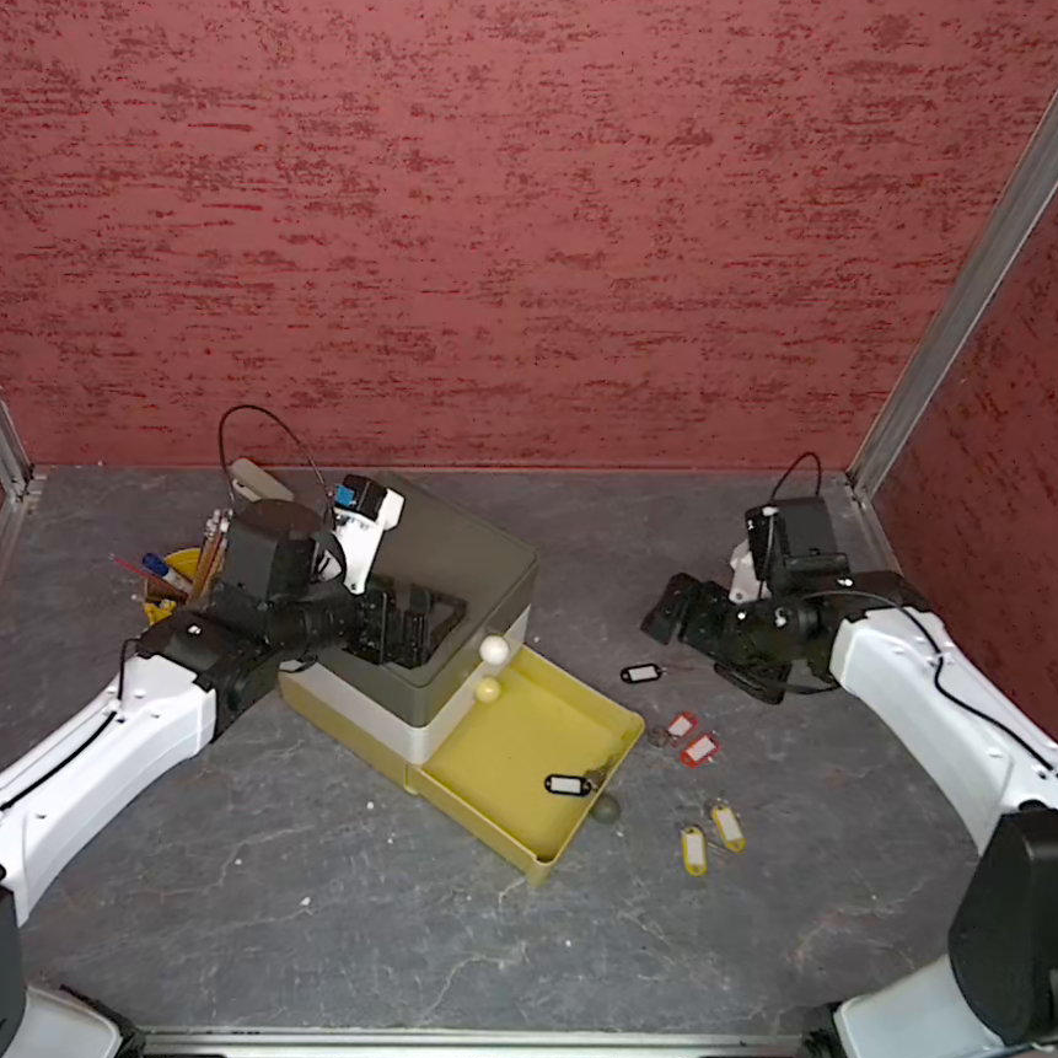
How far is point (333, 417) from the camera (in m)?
1.19
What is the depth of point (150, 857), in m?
0.90
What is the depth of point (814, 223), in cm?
98.2
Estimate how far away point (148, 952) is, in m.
0.84
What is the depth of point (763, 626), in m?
0.72
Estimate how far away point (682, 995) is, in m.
0.82
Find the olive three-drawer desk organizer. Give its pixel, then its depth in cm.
(396, 715), 82.9 cm
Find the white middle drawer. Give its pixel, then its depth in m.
(352, 697), 0.851 m
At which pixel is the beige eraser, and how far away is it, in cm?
(247, 478), 118.4 cm
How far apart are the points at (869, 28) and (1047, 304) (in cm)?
34.7
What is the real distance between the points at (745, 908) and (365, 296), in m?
0.78
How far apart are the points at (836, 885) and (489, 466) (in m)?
0.67
